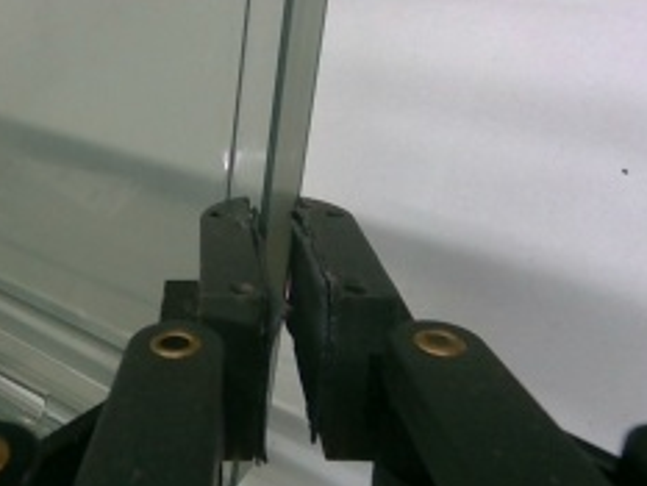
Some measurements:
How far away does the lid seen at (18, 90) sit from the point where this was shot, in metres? 0.14 metres
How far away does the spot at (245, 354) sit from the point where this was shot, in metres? 0.08 metres
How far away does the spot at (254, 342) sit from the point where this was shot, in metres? 0.08 metres
